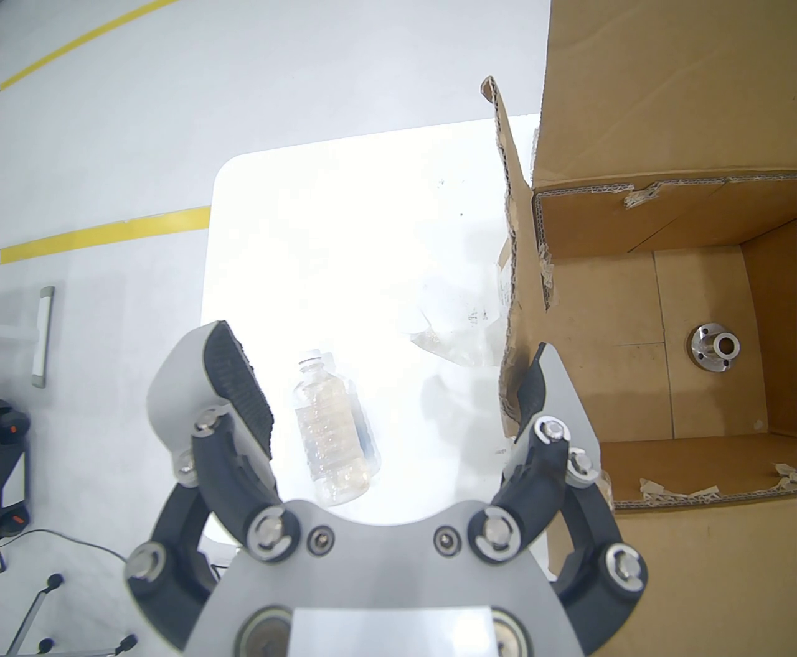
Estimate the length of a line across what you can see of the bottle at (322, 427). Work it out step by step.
Actual size ≈ 6.3 cm
Edges: (301, 434), (353, 419)
Size in the image = √((353 − 301)² + (434 − 419)²) = 54 px
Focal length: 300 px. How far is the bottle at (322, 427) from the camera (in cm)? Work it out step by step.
Depth = focal length × actual size ÷ size in the image = 300 × 6.3 ÷ 54 = 35.0 cm
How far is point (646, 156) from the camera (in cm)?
20.1
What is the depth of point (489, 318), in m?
0.375
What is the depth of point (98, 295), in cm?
128.3
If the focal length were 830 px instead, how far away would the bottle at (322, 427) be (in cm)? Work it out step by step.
Depth = focal length × actual size ÷ size in the image = 830 × 6.3 ÷ 54 = 96.8 cm
